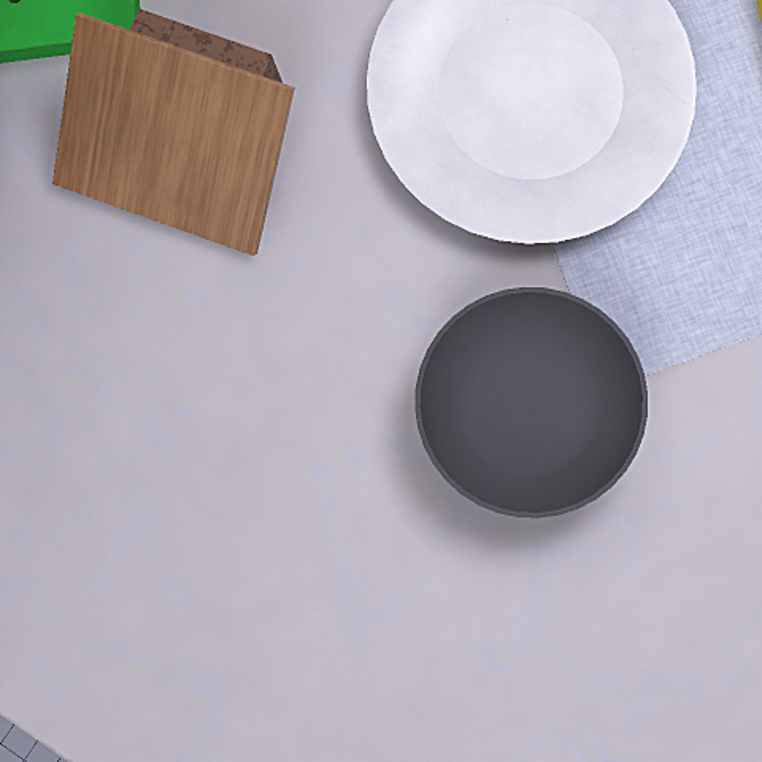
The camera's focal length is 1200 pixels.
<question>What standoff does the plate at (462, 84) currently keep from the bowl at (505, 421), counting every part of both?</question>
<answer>3.4 cm</answer>
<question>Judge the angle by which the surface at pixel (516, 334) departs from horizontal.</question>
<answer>34 degrees</answer>
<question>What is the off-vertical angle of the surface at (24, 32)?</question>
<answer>90 degrees</answer>
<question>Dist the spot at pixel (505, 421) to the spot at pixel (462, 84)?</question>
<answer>20.6 cm</answer>
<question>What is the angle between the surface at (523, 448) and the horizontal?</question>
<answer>0 degrees</answer>
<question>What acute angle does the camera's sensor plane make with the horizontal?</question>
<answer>10 degrees</answer>
